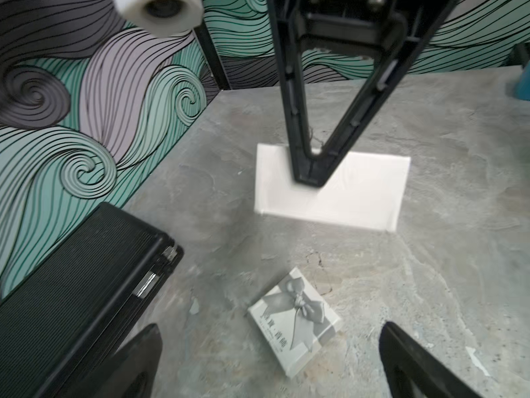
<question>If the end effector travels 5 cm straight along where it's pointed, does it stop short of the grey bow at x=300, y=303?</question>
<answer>Yes</answer>
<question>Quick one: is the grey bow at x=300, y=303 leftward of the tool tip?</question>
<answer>No</answer>
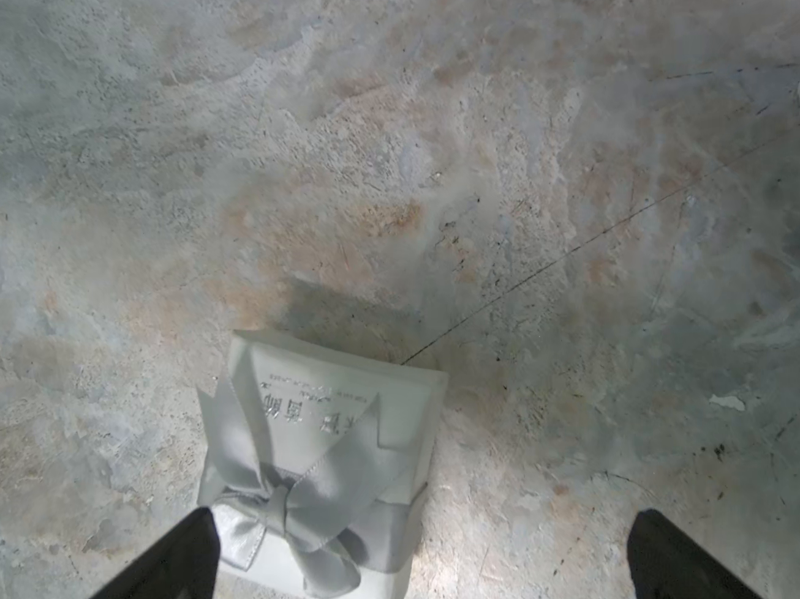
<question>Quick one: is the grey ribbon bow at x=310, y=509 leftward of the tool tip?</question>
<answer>Yes</answer>
